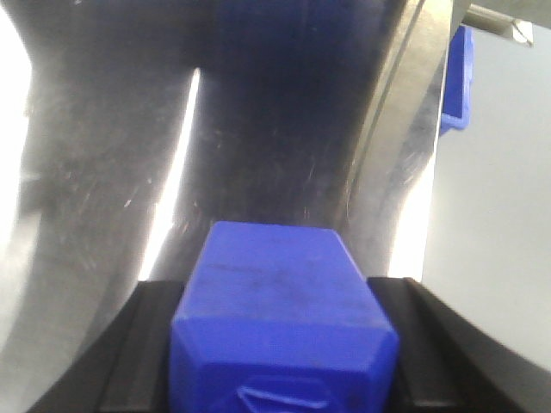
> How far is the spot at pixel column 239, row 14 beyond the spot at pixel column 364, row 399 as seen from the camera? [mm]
348
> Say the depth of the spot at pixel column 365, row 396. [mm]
71
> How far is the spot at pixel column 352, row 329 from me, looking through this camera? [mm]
76
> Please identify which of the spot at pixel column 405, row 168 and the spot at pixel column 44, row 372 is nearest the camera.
spot at pixel column 44, row 372
